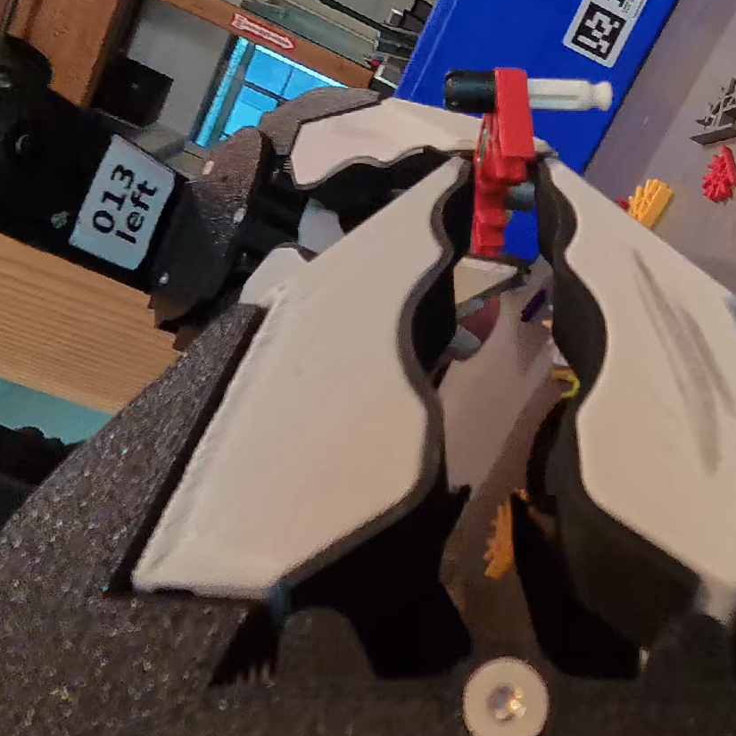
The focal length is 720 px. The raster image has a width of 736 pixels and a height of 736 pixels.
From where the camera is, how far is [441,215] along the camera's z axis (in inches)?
4.43

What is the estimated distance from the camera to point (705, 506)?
6.8 cm

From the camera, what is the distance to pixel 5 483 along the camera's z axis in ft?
1.10

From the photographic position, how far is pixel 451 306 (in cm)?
10.6

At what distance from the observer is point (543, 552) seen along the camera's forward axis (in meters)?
0.27

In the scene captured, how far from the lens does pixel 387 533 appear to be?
72 millimetres

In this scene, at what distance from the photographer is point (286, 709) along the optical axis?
0.190ft

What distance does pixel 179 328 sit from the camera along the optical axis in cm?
25.9

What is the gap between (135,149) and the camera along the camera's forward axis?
25.9 centimetres
